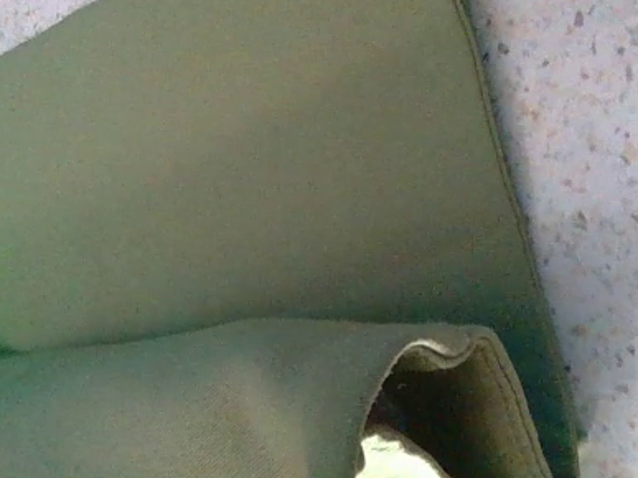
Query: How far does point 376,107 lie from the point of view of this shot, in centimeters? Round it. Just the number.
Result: 18
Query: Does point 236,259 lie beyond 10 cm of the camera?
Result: Yes
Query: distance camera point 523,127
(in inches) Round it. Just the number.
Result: 6
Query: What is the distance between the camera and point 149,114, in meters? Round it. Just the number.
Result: 0.24
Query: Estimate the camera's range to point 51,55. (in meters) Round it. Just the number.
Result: 0.28
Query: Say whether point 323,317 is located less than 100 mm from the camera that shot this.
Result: No
